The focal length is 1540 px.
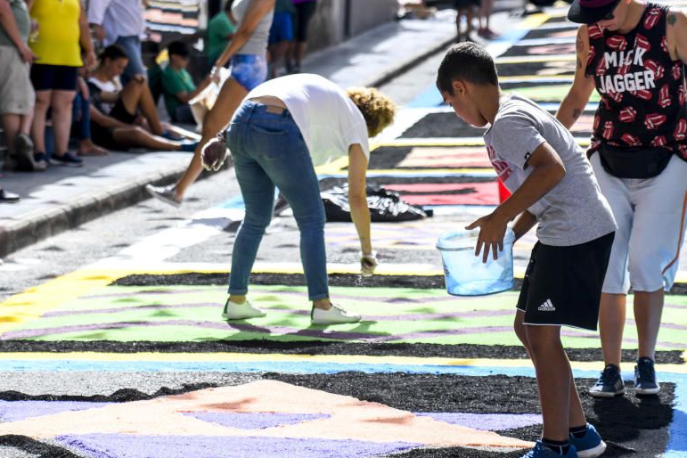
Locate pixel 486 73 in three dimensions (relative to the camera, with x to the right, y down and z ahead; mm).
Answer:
(457, -495, 4894)

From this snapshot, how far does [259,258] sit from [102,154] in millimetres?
5387

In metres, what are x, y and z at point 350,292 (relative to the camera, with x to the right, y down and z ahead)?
(0.04, 0.36, 8.67)

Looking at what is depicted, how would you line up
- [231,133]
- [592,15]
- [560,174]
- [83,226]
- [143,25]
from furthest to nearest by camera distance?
[143,25] → [83,226] → [231,133] → [592,15] → [560,174]

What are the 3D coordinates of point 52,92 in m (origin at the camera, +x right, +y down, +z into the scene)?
(-2.58, -1.21, 13.65)

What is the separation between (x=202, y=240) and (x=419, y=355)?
408 centimetres

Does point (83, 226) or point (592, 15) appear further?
point (83, 226)

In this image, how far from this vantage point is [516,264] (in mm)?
9530

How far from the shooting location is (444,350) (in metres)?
7.02

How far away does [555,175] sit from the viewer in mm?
4752

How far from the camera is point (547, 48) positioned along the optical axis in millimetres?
24061

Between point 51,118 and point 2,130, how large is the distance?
1.50ft

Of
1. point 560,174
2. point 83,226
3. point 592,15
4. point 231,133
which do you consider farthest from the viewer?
point 83,226

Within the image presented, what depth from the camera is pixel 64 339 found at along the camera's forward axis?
728cm

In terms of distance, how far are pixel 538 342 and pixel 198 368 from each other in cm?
208

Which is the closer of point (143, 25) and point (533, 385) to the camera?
point (533, 385)

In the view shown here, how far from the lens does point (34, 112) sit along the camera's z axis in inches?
537

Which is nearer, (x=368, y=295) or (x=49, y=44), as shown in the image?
(x=368, y=295)

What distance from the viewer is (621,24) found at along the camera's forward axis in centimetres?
603

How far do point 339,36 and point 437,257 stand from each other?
57.6 ft

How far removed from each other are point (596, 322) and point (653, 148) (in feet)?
4.28

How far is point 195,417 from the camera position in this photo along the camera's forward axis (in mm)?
5691

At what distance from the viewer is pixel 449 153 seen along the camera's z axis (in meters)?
15.6
